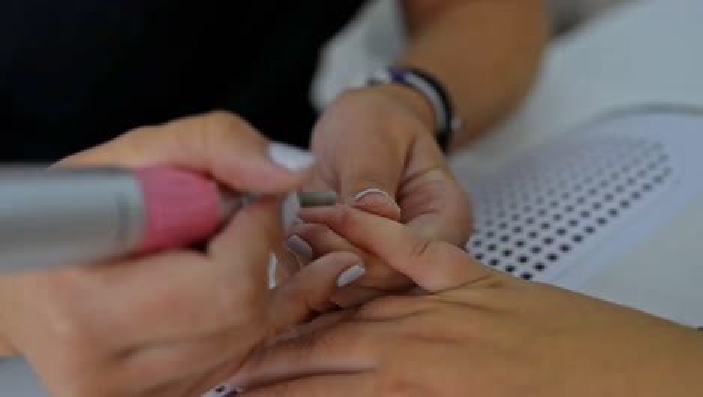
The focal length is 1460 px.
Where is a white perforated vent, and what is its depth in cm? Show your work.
Position in the image: (562, 202)
Endpoints: (467, 248), (666, 151)
Apparent span = √((666 − 467)² + (248 − 151)²) = 221 px
True span ≈ 9.5 cm
Depth = focal length × true span ÷ apparent span = 1460 × 9.5 ÷ 221 = 62.8 cm
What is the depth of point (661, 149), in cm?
65.5
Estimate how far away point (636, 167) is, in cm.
64.3
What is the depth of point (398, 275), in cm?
50.1
